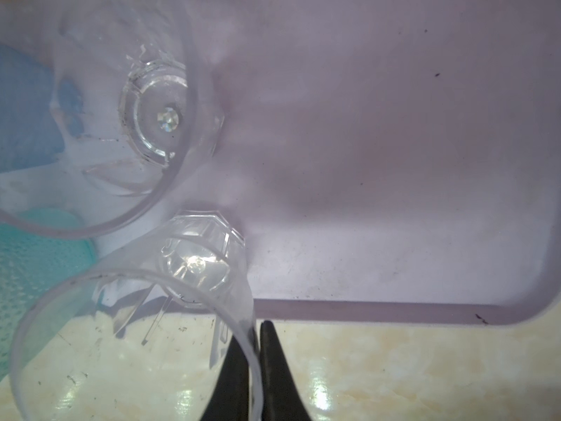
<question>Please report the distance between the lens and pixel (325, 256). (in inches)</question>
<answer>The depth is 7 inches.</answer>
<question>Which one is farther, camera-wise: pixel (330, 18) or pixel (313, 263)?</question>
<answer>Pixel (313, 263).</answer>
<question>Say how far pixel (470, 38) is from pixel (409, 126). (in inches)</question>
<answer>I'd say 2 inches.</answer>
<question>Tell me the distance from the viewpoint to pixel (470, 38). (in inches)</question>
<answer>5 inches.</answer>
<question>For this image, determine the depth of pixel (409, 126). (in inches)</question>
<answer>Roughly 6 inches.</answer>
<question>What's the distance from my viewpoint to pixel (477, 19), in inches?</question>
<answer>Depth: 5 inches.</answer>
